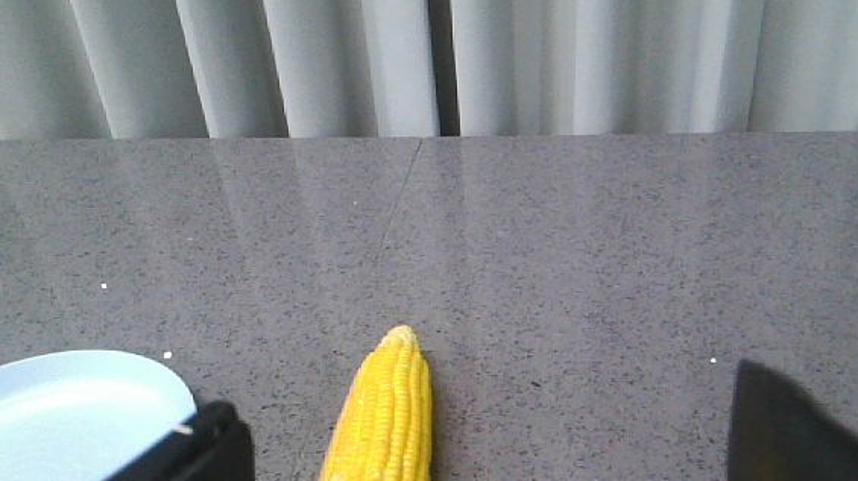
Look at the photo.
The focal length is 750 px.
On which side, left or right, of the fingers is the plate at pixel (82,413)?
left
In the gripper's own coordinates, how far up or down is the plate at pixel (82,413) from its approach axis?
6.6 inches down
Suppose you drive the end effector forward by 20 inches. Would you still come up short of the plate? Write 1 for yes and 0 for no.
0
